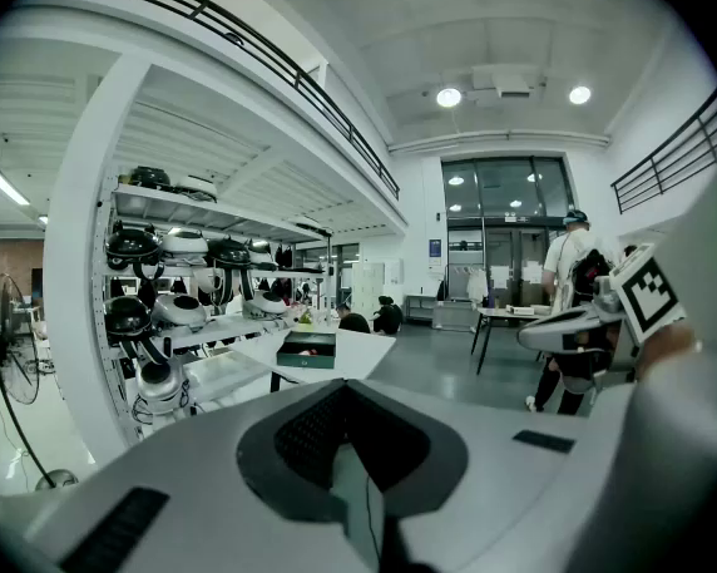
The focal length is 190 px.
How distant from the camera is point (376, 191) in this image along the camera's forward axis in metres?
3.12

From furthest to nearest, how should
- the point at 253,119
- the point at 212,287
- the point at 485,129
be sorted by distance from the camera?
the point at 485,129
the point at 253,119
the point at 212,287

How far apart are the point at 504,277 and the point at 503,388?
3.54 m

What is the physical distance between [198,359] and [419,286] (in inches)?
185.05

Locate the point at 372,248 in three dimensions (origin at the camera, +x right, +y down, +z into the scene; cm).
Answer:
(42.2, -108.5, 541.9)

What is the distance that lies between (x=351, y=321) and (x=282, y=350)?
6.262 ft

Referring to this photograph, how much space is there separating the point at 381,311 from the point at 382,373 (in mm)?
1779

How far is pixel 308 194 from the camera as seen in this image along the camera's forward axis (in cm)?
321.4

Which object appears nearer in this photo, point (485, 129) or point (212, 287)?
point (212, 287)

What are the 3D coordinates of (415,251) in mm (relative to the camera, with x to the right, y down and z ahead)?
(1518, -926, 4926)

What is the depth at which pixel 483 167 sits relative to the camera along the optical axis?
4.43 meters

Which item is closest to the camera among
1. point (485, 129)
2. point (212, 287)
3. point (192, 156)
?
point (212, 287)

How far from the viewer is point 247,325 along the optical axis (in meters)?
1.31

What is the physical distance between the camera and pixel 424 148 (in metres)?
4.48

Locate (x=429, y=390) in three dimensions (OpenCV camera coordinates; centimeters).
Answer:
(76.9, 110.7, 184.5)

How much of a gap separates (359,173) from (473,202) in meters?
3.79

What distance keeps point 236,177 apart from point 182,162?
2.570 ft

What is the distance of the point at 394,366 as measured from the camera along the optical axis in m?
2.45

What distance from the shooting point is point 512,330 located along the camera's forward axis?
3862 millimetres

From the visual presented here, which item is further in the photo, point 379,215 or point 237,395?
point 379,215

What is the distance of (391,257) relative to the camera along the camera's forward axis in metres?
5.18

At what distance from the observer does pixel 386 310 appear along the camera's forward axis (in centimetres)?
396.7
